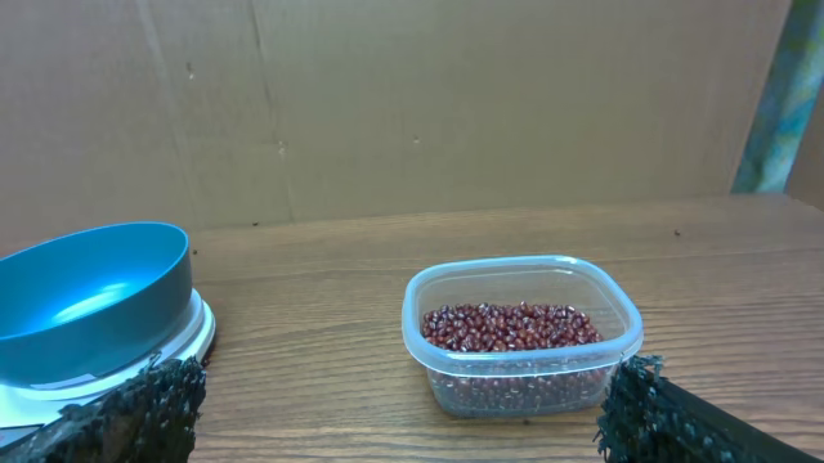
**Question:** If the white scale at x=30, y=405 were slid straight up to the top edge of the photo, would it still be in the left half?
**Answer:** Yes

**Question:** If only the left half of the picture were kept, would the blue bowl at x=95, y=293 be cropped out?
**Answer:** No

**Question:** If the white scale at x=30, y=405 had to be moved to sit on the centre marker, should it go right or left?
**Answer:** Right

